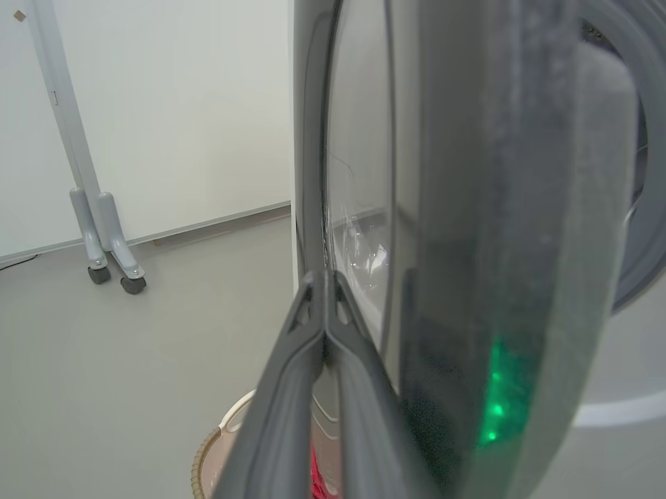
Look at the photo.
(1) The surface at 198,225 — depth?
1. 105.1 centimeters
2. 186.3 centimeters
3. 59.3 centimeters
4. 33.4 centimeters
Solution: 1. 105.1 centimeters
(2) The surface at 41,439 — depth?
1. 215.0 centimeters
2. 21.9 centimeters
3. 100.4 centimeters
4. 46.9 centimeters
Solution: 4. 46.9 centimeters
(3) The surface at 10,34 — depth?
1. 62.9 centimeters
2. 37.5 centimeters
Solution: 1. 62.9 centimeters
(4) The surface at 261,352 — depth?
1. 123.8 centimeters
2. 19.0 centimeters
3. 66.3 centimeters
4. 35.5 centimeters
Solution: 3. 66.3 centimeters
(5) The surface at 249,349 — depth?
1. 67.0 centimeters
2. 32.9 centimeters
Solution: 1. 67.0 centimeters
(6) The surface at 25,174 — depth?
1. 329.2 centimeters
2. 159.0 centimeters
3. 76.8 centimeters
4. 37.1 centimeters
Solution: 3. 76.8 centimeters
